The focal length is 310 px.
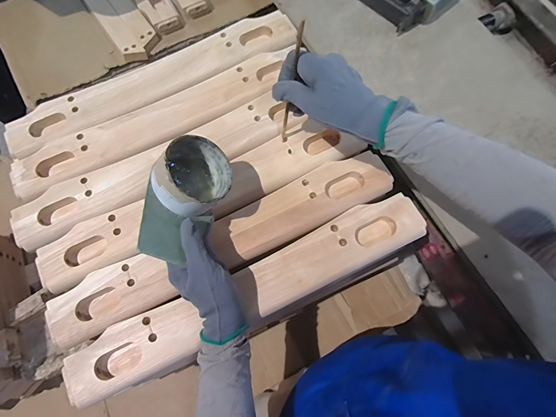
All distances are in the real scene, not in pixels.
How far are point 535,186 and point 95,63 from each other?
79.6cm

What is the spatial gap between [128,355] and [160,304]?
0.078m

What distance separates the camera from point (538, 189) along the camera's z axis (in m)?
0.299

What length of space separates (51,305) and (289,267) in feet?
1.026

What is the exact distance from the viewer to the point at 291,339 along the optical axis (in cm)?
60.0

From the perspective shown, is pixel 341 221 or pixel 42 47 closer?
pixel 341 221

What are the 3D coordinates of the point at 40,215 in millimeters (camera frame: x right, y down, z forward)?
(-342, 11, 420)

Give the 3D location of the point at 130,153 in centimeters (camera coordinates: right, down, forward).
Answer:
(-22.5, -8.1, 45.9)

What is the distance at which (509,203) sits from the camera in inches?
12.02

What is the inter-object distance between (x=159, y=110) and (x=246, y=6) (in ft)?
1.466

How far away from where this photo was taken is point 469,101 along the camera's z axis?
1.736ft

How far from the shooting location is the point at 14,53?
2.283 ft

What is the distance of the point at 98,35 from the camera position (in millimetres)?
702

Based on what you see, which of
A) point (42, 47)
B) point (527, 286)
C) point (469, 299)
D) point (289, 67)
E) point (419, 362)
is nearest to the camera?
point (419, 362)

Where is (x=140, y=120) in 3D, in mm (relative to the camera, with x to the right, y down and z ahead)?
(-218, -137, 481)

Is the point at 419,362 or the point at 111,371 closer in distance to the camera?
the point at 419,362

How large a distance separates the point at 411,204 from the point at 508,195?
144mm

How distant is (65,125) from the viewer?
0.475 metres

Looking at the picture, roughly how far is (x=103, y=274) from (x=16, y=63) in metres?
0.634

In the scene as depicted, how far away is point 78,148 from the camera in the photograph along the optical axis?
0.456 metres

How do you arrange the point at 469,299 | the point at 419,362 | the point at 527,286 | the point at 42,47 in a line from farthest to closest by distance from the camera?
the point at 42,47 → the point at 469,299 → the point at 527,286 → the point at 419,362

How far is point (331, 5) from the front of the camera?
582mm
